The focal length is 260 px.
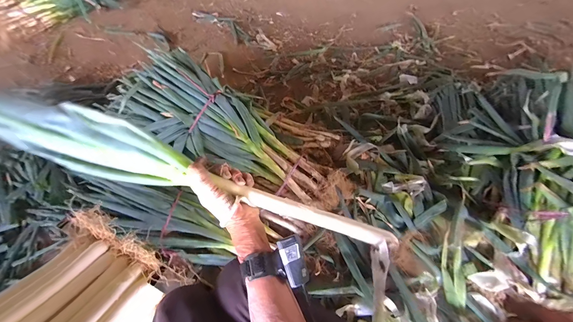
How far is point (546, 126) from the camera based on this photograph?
757 millimetres

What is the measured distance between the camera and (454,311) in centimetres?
72.3

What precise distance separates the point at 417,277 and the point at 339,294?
235 mm

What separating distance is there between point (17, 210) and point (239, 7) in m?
2.087

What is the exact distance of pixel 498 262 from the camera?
2.455 feet

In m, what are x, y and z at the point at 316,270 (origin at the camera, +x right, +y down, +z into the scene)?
(0.093, 0.342, 0.800)

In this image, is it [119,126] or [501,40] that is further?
[501,40]

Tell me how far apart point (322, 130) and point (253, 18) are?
1475 mm

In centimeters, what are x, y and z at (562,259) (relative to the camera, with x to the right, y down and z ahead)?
(76.5, 27.4, 71.2)

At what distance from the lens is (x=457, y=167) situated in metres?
0.963

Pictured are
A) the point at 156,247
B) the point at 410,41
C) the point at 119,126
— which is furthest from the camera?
the point at 410,41

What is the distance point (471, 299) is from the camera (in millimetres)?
735

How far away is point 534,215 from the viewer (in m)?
0.742

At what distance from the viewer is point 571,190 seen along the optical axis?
706 millimetres

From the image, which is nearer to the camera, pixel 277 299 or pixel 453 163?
pixel 277 299

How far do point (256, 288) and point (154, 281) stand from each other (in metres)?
0.261

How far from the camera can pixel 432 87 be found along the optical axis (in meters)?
1.448

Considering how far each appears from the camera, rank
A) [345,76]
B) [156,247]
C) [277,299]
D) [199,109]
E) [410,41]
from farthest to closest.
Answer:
[410,41]
[345,76]
[199,109]
[156,247]
[277,299]

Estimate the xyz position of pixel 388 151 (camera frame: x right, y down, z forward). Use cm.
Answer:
(41.6, -4.0, 105.1)

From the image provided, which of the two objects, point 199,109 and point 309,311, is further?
point 199,109

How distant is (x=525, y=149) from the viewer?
781mm

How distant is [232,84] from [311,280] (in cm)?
117.4

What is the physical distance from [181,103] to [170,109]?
4.4cm
